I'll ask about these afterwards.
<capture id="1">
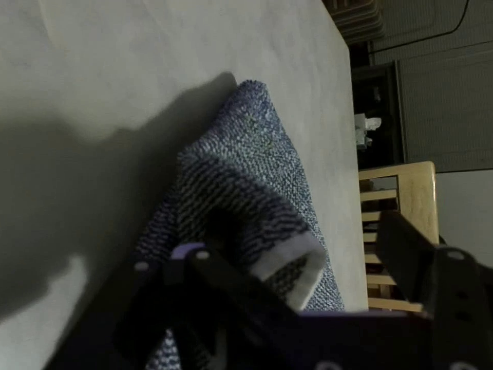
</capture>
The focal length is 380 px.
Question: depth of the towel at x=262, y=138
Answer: Estimated at 23.2 cm.

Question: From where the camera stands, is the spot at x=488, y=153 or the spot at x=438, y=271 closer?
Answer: Closer: the spot at x=438, y=271

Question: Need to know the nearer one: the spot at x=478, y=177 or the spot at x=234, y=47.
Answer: I'd say the spot at x=234, y=47.

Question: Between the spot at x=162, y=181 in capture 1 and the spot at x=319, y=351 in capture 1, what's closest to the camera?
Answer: The closer one is the spot at x=319, y=351 in capture 1.

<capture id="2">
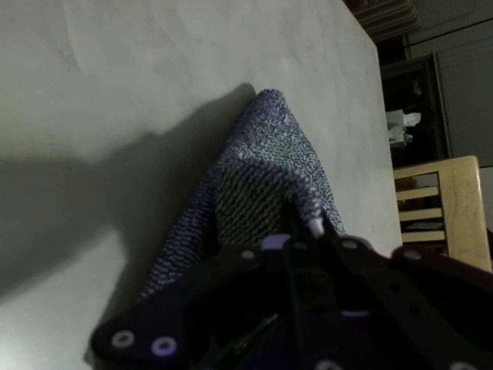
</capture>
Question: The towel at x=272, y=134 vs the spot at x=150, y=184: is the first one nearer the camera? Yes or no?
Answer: no

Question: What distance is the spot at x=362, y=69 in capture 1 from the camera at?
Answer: Roughly 403.5 cm.

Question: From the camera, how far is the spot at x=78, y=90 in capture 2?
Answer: Depth: 16.2 cm.

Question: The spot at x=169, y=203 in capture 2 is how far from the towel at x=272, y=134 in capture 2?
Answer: Around 8.2 cm, point to point.

